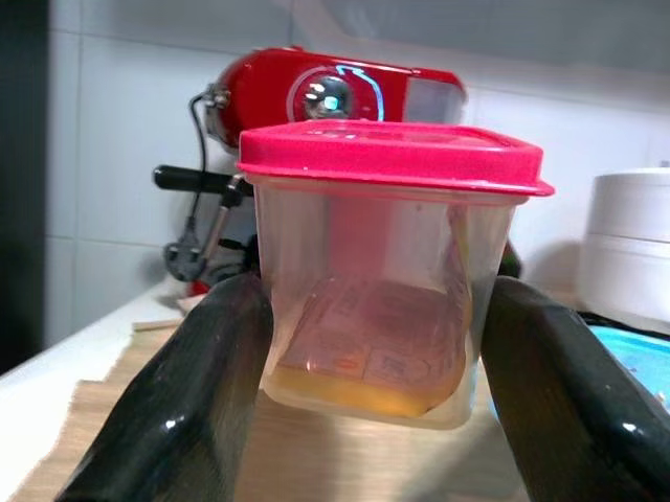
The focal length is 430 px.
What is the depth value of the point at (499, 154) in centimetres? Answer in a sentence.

The distance from the camera to the point at (499, 154) is 7.2 centimeters.

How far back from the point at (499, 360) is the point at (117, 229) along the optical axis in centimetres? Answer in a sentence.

The front-to-back separation from the point at (499, 360) back to the point at (117, 229) is 48.1 centimeters.

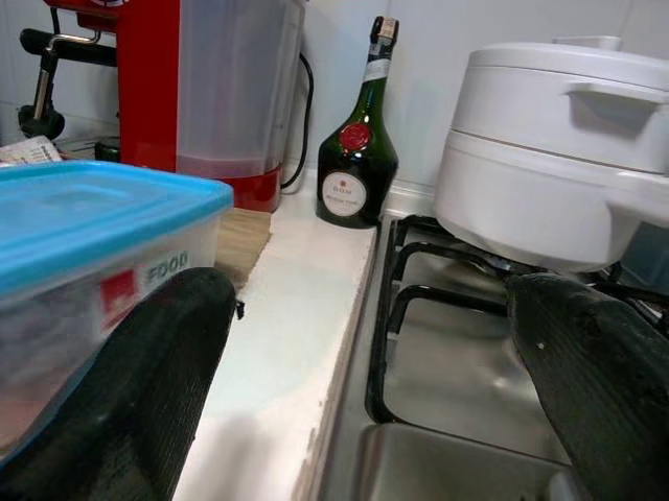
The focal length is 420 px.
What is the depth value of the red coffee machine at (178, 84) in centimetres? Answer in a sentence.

The distance from the camera to the red coffee machine at (178, 84) is 39.2 centimeters.

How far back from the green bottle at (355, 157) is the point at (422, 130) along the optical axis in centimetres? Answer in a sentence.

The front-to-back separation from the green bottle at (355, 157) back to the point at (422, 130) is 7.5 centimeters.

